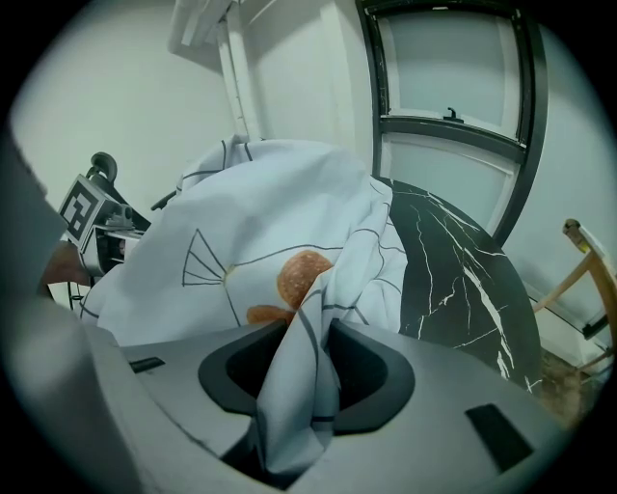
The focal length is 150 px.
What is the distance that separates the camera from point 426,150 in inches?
24.86

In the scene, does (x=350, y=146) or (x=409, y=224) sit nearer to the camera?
(x=409, y=224)

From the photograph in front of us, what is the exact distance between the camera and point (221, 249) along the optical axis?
0.098 metres

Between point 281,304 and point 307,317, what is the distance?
0.95 inches

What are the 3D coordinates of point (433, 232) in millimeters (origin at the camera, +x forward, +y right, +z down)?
(172, 180, -20)

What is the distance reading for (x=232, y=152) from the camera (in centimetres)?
12.1

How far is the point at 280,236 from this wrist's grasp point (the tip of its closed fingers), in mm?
62

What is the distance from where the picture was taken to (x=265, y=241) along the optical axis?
10.8 cm

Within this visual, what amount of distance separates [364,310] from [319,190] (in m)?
0.107

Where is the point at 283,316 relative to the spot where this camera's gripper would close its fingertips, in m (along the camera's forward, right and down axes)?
(-0.009, -0.011, -0.002)

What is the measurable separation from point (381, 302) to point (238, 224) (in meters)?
0.126

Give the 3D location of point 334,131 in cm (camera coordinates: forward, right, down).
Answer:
(66.0, 13.8, -61.6)

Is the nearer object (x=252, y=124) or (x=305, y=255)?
(x=305, y=255)

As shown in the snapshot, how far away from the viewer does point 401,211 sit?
0.731 ft

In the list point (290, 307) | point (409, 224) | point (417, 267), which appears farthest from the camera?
point (409, 224)

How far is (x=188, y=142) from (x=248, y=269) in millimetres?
1422

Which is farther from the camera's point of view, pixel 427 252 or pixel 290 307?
pixel 427 252

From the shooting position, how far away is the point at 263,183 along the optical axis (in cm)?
11.0

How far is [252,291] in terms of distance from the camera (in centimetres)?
9.7

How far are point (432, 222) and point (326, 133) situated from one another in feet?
2.586

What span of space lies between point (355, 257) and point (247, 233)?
0.282 feet

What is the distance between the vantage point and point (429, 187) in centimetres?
74.9

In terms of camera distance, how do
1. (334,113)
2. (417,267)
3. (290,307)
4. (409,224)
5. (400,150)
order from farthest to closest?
(400,150)
(334,113)
(409,224)
(417,267)
(290,307)

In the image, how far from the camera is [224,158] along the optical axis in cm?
11.9

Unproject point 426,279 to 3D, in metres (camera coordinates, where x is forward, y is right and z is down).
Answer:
(0.122, 0.119, 0.033)

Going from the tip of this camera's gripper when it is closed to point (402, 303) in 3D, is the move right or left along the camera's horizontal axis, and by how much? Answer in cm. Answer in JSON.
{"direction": "right", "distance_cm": 8.9}
